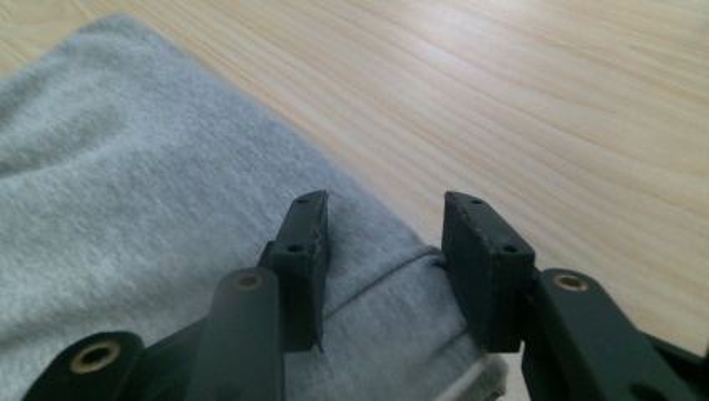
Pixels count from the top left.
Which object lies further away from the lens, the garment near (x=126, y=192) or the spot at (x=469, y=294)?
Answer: The garment near (x=126, y=192).
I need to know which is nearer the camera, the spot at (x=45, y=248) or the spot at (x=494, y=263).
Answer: The spot at (x=494, y=263).
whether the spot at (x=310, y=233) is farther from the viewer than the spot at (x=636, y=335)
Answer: Yes.
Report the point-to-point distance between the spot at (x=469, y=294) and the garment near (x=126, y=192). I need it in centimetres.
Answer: 10.2 cm.
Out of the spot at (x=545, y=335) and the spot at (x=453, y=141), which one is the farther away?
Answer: The spot at (x=453, y=141).
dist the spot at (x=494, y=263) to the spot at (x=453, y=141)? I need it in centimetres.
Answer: 9.3 cm.
